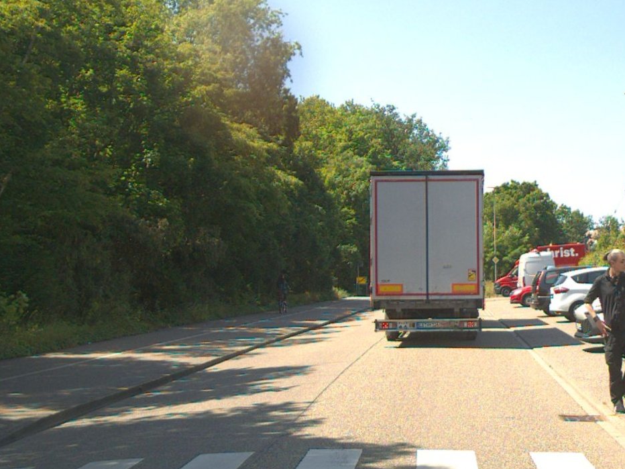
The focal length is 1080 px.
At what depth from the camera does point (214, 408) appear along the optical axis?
14.0 meters

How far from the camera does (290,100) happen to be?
241 feet

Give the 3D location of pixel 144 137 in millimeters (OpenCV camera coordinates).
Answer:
(-7071, -3901, 47746)

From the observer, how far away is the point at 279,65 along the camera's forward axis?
218 ft

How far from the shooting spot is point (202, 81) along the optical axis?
4744 centimetres

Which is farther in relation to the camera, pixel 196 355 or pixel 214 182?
pixel 214 182

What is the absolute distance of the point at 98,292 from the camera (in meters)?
31.9

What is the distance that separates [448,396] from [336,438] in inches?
159

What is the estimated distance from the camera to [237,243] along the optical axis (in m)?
53.0

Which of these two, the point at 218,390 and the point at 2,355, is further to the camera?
the point at 2,355

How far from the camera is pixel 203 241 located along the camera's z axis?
43.9 metres

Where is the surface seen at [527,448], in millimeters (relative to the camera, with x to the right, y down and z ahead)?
(1990, 1900, 9873)

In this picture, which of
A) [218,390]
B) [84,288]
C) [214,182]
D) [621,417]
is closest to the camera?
[621,417]

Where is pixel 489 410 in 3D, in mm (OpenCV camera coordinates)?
(2082, 1985, 12568)

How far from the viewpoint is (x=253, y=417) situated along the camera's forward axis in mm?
12698

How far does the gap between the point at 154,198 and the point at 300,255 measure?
97.5 ft

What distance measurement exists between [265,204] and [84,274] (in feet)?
70.2

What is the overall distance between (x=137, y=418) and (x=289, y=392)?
2.47 metres

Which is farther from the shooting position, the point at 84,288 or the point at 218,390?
the point at 84,288

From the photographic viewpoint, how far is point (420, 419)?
11.9 meters

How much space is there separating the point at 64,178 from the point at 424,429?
20753 mm

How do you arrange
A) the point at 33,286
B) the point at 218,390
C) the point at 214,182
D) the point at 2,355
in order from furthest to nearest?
the point at 214,182 > the point at 33,286 > the point at 2,355 > the point at 218,390

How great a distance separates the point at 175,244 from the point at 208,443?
3239cm
